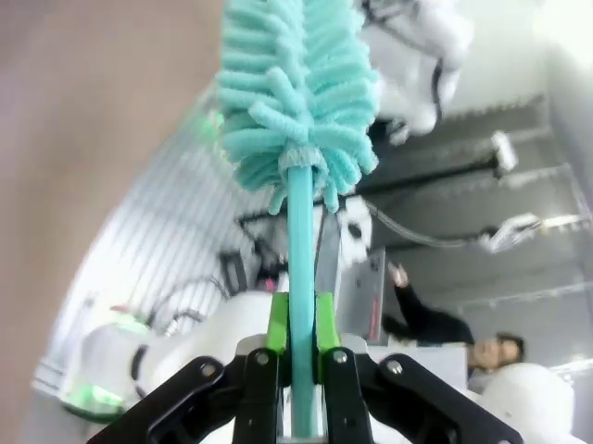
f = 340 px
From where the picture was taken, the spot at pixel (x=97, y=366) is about 18.5 in away.
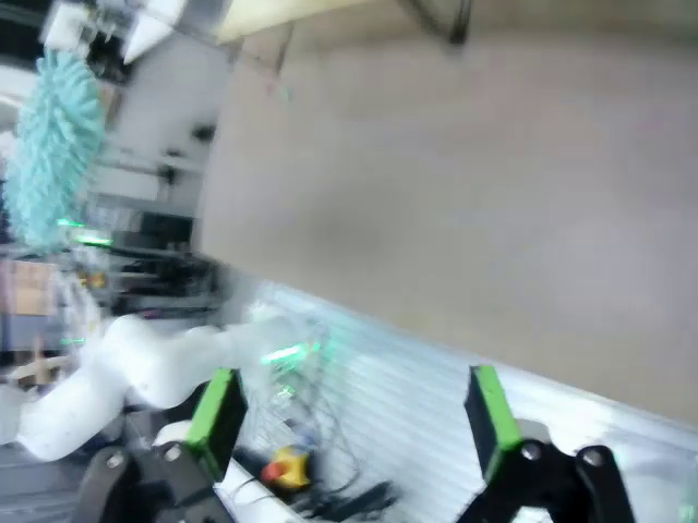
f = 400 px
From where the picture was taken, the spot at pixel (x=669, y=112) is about 12.7 in away.
